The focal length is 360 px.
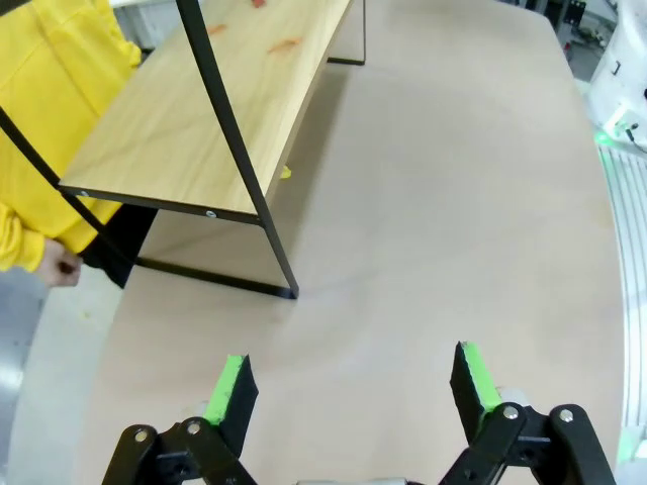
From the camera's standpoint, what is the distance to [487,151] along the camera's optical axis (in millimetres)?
440

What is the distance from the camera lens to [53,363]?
1198 millimetres

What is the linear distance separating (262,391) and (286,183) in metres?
0.24

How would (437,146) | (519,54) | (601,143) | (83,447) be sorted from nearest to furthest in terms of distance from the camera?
1. (83,447)
2. (437,146)
3. (519,54)
4. (601,143)

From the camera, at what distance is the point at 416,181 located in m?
0.42

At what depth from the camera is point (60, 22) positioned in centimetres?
32.5

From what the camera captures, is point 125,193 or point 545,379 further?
point 545,379

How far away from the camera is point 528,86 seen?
0.50 m

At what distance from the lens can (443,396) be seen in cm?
31.9

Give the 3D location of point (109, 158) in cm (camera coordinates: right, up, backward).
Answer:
(-18.6, 8.7, -26.0)

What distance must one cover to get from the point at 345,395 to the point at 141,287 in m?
0.26

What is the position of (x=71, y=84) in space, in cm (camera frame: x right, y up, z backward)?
(-37.4, 25.5, -38.6)

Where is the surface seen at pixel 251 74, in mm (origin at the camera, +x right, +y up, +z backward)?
(-71, 166, -289)

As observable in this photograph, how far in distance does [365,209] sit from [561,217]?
25.0cm

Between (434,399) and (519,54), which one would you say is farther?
(519,54)

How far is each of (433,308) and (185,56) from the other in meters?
0.36

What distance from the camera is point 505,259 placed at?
14.73 inches

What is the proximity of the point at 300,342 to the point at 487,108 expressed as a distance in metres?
0.42

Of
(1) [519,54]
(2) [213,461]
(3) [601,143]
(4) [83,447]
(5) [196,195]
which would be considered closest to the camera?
(2) [213,461]

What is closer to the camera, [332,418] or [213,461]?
[213,461]

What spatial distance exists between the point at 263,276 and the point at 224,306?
0.171 feet

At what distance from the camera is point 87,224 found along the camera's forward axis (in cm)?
51.5

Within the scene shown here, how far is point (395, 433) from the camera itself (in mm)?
308
